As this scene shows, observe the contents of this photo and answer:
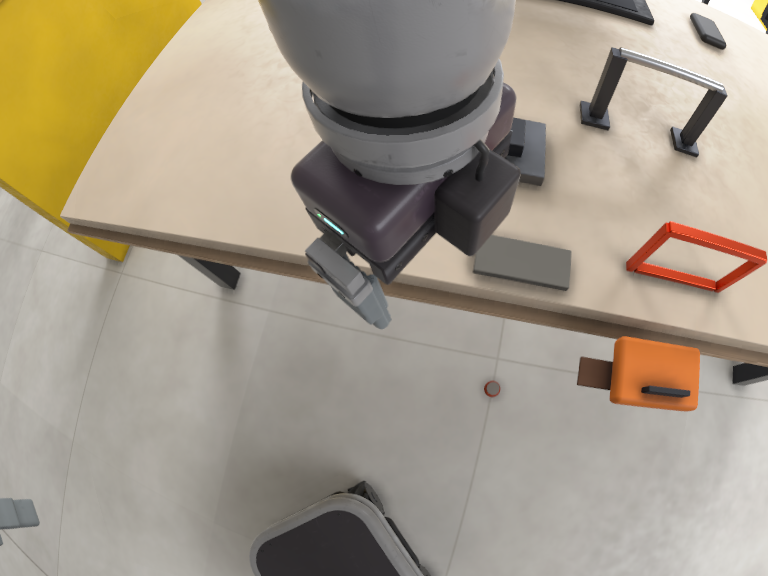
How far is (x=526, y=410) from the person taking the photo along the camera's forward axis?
1158mm

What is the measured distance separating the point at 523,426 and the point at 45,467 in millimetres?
2070

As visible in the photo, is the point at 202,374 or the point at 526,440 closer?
the point at 526,440

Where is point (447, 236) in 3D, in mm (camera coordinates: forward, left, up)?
(170, -27, 22)

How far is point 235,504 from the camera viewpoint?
115.4cm

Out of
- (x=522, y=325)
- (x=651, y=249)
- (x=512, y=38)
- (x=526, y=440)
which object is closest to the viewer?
(x=651, y=249)

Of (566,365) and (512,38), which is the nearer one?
(512,38)

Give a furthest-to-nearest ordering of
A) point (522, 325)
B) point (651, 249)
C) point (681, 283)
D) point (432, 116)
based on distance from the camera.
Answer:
point (522, 325) > point (681, 283) > point (651, 249) > point (432, 116)

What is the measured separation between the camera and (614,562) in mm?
935

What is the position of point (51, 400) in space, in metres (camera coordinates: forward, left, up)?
(1.361, 1.566, -0.530)

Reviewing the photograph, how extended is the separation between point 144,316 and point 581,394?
1.667 metres

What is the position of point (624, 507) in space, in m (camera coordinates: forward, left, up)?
(0.997, -0.786, -0.718)

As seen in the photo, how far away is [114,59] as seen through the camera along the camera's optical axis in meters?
1.178

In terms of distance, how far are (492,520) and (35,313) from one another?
2309 millimetres

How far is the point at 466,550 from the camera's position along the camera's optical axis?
103.0 centimetres

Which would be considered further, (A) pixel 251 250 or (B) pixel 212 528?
(B) pixel 212 528

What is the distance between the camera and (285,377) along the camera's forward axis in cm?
128.7

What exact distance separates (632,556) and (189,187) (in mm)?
1634

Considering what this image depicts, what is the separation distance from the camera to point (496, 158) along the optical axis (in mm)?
147

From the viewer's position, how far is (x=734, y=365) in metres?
1.079

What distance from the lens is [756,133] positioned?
0.580m

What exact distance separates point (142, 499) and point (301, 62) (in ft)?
5.456

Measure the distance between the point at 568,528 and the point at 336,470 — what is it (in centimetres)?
77.4
